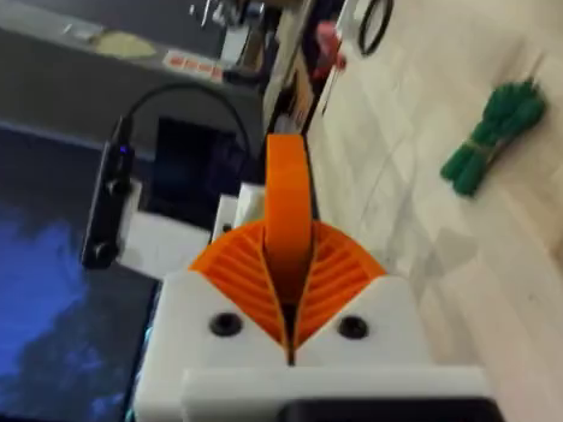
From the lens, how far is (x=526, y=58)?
1.112 ft

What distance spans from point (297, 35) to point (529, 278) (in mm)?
1791

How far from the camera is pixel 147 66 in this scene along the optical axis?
2.722m

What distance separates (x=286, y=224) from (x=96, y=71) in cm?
287.3

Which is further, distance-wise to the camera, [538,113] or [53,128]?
[53,128]

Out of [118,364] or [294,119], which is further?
[118,364]

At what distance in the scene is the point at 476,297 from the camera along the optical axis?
331 millimetres

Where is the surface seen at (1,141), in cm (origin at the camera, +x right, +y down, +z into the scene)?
(-172.4, -43.1, 269.8)

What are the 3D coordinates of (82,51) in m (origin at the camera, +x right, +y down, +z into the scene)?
(-1.182, -0.952, 2.595)

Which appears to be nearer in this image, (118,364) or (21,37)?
(118,364)

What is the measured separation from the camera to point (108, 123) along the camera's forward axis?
110.83 inches

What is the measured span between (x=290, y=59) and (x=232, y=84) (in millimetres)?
1086

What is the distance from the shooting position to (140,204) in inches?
17.37

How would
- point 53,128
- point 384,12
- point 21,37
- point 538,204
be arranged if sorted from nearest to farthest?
point 538,204 → point 384,12 → point 21,37 → point 53,128

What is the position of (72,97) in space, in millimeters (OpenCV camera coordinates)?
(-1291, -701, 2707)

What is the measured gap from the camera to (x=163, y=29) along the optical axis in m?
4.075

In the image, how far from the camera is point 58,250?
2.487m

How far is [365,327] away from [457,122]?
0.327 m

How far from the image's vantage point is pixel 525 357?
0.276 meters

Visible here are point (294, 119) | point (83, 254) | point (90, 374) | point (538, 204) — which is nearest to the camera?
point (538, 204)

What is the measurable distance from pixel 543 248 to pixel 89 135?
2953 millimetres

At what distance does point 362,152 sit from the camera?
62.4 centimetres

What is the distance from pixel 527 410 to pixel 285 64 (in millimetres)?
1928
